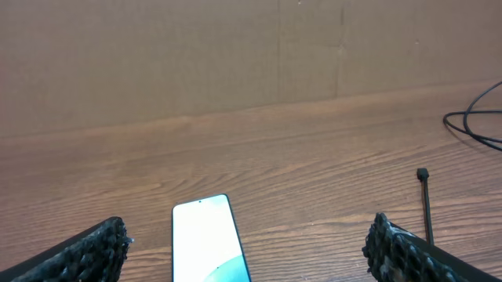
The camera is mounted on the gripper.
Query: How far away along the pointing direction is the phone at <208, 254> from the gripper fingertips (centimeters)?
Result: 11.8
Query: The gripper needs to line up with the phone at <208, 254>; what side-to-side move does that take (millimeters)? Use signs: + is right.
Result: -46
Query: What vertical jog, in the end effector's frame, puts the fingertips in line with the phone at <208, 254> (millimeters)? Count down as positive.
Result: 154
